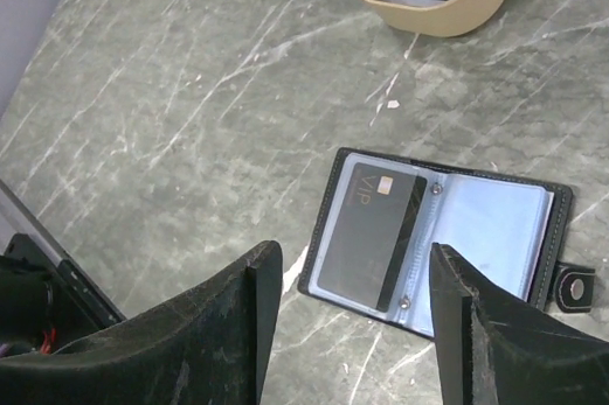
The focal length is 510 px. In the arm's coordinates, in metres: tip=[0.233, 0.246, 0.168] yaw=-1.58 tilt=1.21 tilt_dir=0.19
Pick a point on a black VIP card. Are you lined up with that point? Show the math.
Black VIP card: at (383, 197)
Spot straight below the gripper: (500, 298)
Gap right in the image ≈ -0.066 m
Gap up in the image ≈ 0.064 m
Image right, in the arm's axes = (cos(yaw), sin(yaw)) = (cos(-1.58), sin(-1.58)) = (-0.009, -1.000)
Image up, in the arm's axes = (-sin(yaw), cos(yaw)) = (1.000, -0.009)
Move = gap right × image right + gap up × image up = -0.066 × (-0.009, -1.000) + 0.064 × (1.000, -0.009) = (0.065, 0.065) m
New position = tip + move = (0.233, 0.246) + (0.065, 0.065) = (0.298, 0.311) m
Distance to move = √(0.065² + 0.065²) = 0.092 m
Lined up (within 0.02 m)? 0.092 ≥ 0.02, so no
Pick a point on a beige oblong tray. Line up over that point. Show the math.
Beige oblong tray: at (445, 20)
Spot straight below the gripper: (500, 298)
Gap right in the image ≈ -0.014 m
Gap up in the image ≈ 0.168 m
Image right, in the arm's axes = (cos(yaw), sin(yaw)) = (cos(-1.58), sin(-1.58)) = (-0.009, -1.000)
Image up, in the arm's axes = (-sin(yaw), cos(yaw)) = (1.000, -0.009)
Move = gap right × image right + gap up × image up = -0.014 × (-0.009, -1.000) + 0.168 × (1.000, -0.009) = (0.168, 0.012) m
New position = tip + move = (0.233, 0.246) + (0.168, 0.012) = (0.401, 0.258) m
Distance to move = √(0.168² + 0.012²) = 0.168 m
Lined up to begin with (within 0.02 m)? 0.168 ≥ 0.02, so no
